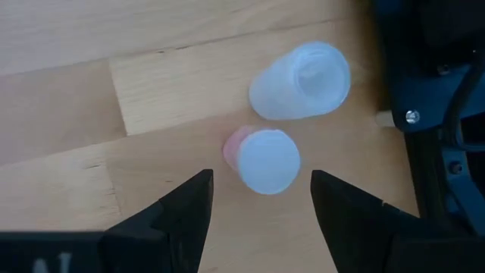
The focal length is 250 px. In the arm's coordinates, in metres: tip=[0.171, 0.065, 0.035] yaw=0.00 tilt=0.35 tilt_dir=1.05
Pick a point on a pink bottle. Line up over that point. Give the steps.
Pink bottle: at (261, 158)
Going straight down, the gripper lands at: (266, 177)
Gap right in the image ≈ -0.005 m
Gap up in the image ≈ 0.010 m
Image right, in the arm's axes = (cos(yaw), sin(yaw)) = (cos(0.00), sin(0.00)) = (1.000, 0.000)
Image up, in the arm's axes = (-sin(yaw), cos(yaw)) = (0.000, 1.000)
Move = gap right × image right + gap up × image up = -0.005 × (1.000, 0.000) + 0.010 × (0.000, 1.000) = (-0.005, 0.010) m
New position = tip + move = (0.171, 0.065) + (-0.005, 0.010) = (0.166, 0.075) m
Distance to move = √((-0.005)² + 0.010²) = 0.011 m
Lined up already (within 0.02 m)? 0.011 < 0.02, so yes
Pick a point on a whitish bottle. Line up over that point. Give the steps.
Whitish bottle: at (304, 80)
Going straight down, the gripper lands at: (266, 177)
Gap right in the image ≈ 0.014 m
Gap up in the image ≈ 0.042 m
Image right, in the arm's axes = (cos(yaw), sin(yaw)) = (cos(0.00), sin(0.00)) = (1.000, 0.000)
Image up, in the arm's axes = (-sin(yaw), cos(yaw)) = (0.000, 1.000)
Move = gap right × image right + gap up × image up = 0.014 × (1.000, 0.000) + 0.042 × (0.000, 1.000) = (0.014, 0.042) m
New position = tip + move = (0.171, 0.065) + (0.014, 0.042) = (0.185, 0.107) m
Distance to move = √(0.014² + 0.042²) = 0.044 m
Lined up already (within 0.02 m)? 0.044 ≥ 0.02, so no
